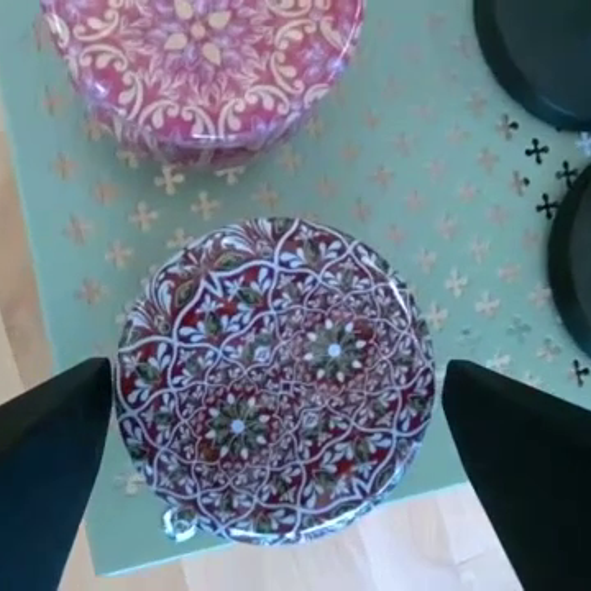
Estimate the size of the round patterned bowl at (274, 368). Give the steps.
True span ≈ 6.0 cm
Opposite edges: (274, 219), (274, 544)
Span in pixels = 544 - 219 = 325 px
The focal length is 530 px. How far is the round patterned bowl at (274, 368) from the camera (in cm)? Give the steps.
Distance = focal length × true span / span in pixels = 530 × 6.0 / 325 = 9.8 cm
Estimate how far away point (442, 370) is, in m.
0.145
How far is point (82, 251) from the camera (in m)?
0.133
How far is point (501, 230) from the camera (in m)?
0.148
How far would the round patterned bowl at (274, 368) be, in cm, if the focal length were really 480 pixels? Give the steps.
Distance = focal length × true span / span in pixels = 480 × 6.0 / 325 = 8.9 cm
